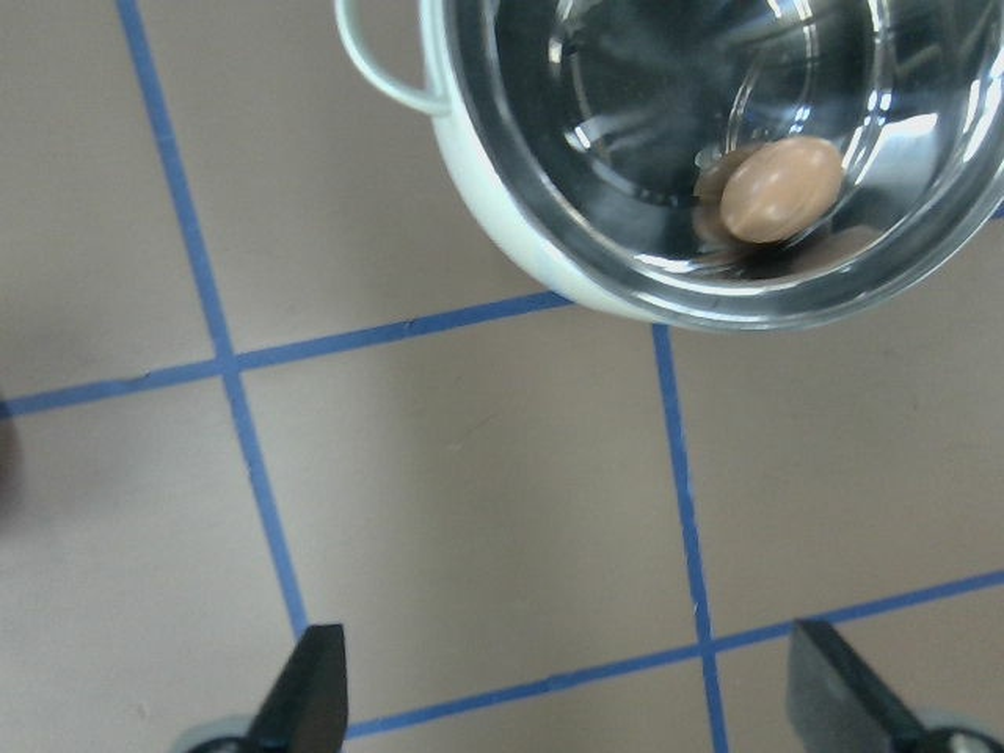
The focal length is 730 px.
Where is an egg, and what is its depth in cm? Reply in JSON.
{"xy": [789, 181], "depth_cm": 32.7}
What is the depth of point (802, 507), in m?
0.441
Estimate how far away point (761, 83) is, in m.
0.358
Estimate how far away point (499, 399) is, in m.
0.410
